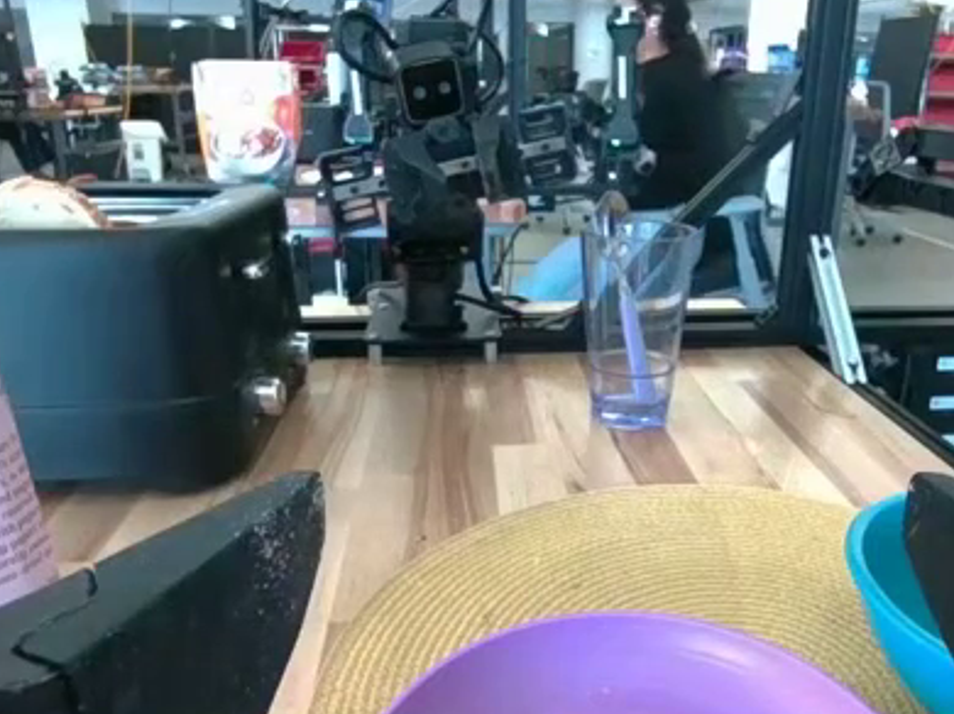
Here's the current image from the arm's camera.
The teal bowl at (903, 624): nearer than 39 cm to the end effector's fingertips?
Yes.
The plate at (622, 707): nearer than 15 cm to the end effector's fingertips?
No.
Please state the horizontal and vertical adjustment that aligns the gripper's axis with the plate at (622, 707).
Right by 1.8 cm, then down by 18.6 cm.
